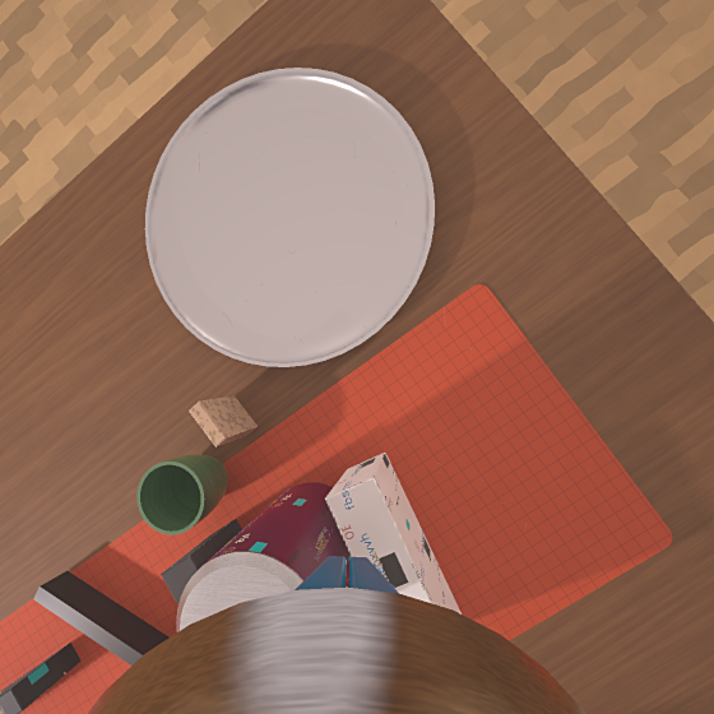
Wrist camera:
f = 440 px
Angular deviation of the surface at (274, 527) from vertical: 0 degrees
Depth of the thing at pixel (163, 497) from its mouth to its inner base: 1.7 inches
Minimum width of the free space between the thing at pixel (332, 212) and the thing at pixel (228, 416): 1.1 inches
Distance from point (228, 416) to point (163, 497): 2.9 inches
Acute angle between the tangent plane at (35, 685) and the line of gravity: 0 degrees
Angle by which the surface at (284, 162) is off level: 0 degrees
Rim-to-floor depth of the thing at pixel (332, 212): 0.4 inches
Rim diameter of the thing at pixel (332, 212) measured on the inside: 7.9 inches
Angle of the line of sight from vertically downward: 9 degrees
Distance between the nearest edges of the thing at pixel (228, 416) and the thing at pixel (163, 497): 0.9 inches
